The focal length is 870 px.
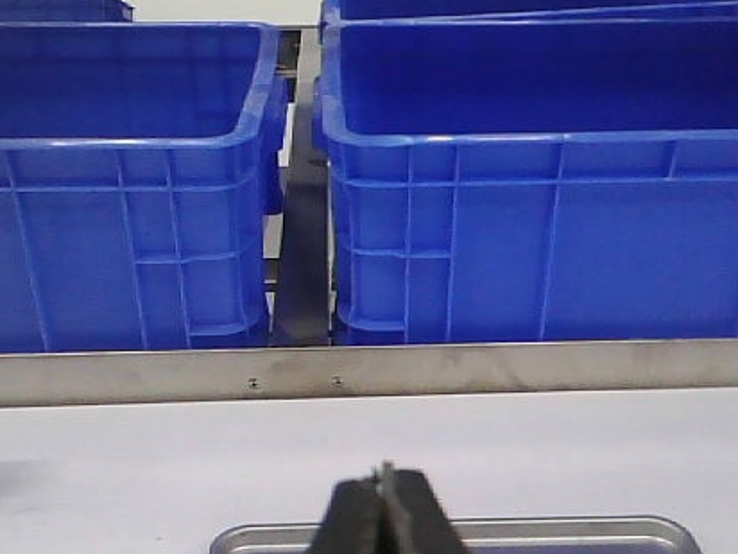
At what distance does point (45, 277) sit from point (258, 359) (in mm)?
144

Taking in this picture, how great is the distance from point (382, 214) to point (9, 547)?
0.915ft

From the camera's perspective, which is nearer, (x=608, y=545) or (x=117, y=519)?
(x=608, y=545)

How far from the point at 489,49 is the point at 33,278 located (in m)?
0.44

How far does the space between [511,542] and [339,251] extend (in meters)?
0.23

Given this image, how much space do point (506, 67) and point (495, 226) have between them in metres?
0.28

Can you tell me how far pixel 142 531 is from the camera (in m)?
0.46

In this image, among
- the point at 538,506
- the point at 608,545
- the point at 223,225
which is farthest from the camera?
the point at 223,225

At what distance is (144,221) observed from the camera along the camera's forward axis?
54.3 centimetres

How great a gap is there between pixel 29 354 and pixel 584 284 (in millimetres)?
367

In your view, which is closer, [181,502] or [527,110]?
[181,502]

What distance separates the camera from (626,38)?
0.78 metres

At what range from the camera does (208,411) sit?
0.58 metres

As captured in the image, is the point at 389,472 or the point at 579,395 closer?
the point at 389,472

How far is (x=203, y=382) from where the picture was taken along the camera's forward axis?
0.59 metres

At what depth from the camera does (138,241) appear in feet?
1.80

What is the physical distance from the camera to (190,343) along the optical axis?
0.58 m

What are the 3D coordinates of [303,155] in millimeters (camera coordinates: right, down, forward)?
(-65, -122, 881)

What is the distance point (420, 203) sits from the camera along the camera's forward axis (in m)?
0.54

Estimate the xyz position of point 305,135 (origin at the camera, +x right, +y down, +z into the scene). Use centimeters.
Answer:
(-6.8, -15.1, 94.2)

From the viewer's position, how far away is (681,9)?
0.79 metres

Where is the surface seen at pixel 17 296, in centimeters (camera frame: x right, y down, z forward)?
(-22.6, 1.3, 56.8)

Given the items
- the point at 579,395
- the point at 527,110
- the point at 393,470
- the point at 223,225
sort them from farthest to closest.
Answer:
the point at 527,110
the point at 579,395
the point at 223,225
the point at 393,470
